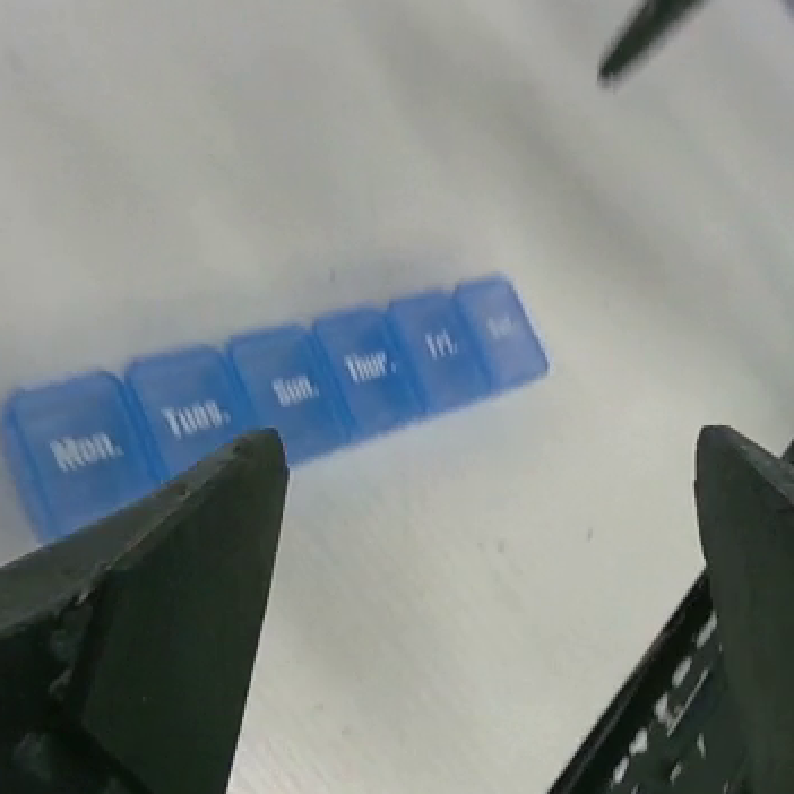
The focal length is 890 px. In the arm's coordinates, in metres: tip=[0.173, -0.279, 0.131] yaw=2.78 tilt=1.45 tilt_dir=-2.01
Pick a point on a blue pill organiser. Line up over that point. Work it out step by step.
Blue pill organiser: pixel (91, 442)
Where the gripper would land: (233, 606)
Offset right in the picture ≈ -0.048 m
Offset up in the picture ≈ 0.028 m
Picture right, in the arm's axes = (cos(yaw), sin(yaw)) = (cos(2.78), sin(2.78)) = (-0.935, 0.354)
Picture up, in the arm's axes = (-sin(yaw), cos(yaw)) = (-0.354, -0.935)
Move = offset right × picture right + offset up × picture up = -0.048 × (-0.935, 0.354) + 0.028 × (-0.354, -0.935) = (0.035, -0.043) m
Target = tip + move = (0.173, -0.279) + (0.035, -0.043) = (0.208, -0.322) m
Distance to move = √(0.035² + (-0.043)²) = 0.055 m
Lined up to begin with (within 0.02 m)? 0.055 ≥ 0.02, so no
